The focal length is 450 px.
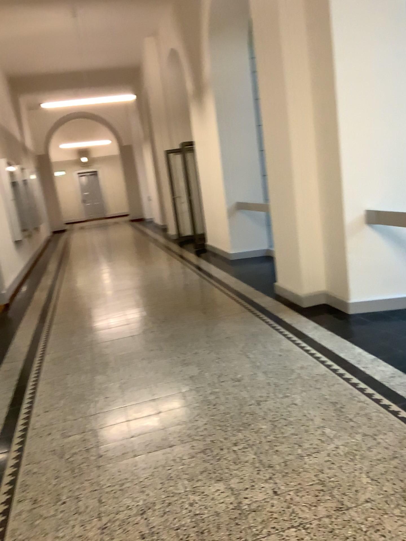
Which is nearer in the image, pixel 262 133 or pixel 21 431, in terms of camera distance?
pixel 21 431

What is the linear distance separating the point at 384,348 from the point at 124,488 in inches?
83.2

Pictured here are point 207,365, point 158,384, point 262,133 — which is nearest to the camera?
point 158,384

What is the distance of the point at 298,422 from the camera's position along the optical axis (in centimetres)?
258

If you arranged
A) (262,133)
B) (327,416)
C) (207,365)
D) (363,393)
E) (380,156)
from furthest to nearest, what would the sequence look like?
(262,133)
(380,156)
(207,365)
(363,393)
(327,416)

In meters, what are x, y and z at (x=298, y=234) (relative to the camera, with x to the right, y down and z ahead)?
(0.95, -0.34, 4.55)

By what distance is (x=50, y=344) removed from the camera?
14.6 ft

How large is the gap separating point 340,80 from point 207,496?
3.40 metres

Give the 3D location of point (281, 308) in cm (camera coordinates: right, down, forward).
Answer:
(80, 41, 468)

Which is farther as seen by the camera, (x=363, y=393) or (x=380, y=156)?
(x=380, y=156)

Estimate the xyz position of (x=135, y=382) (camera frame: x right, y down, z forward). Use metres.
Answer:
(-0.51, 0.85, 3.39)

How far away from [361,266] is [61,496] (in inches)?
122

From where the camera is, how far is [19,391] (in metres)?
3.50

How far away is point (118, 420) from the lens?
2.88m

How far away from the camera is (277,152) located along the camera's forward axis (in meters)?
4.62

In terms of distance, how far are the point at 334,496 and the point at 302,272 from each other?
2879mm

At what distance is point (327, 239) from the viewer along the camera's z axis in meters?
4.42

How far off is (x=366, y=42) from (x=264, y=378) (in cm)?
288

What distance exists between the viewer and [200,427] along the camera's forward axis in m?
2.68

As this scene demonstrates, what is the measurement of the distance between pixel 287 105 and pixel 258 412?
2914 millimetres

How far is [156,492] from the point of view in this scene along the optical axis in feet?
7.09

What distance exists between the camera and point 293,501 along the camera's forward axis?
6.53ft

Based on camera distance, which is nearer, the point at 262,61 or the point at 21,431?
the point at 21,431
